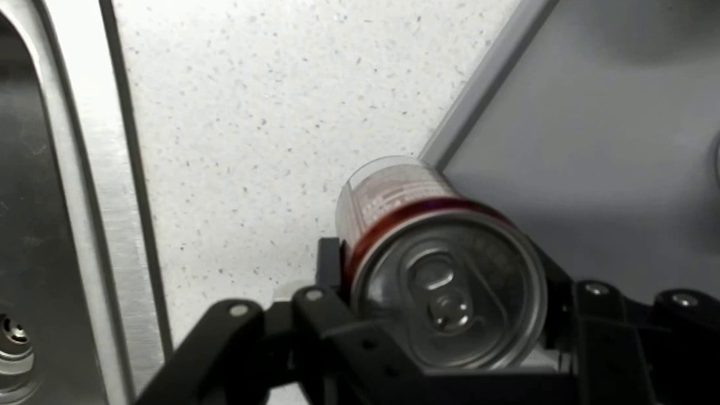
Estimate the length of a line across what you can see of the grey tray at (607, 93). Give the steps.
Actual size ≈ 17.5 cm
Opposite edges: (426, 146), (715, 146)
Size in the image = 715 − 426 = 289 px
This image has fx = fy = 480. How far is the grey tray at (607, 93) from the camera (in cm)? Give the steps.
Distance = focal length × actual size ÷ size in the image = 480 × 17.5 ÷ 289 = 29.1 cm
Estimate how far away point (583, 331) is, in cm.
10.1
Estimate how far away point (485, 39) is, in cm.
27.2
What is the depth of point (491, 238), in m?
0.145
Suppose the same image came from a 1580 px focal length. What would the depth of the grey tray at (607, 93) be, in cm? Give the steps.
Distance = focal length × actual size ÷ size in the image = 1580 × 17.5 ÷ 289 = 95.7 cm
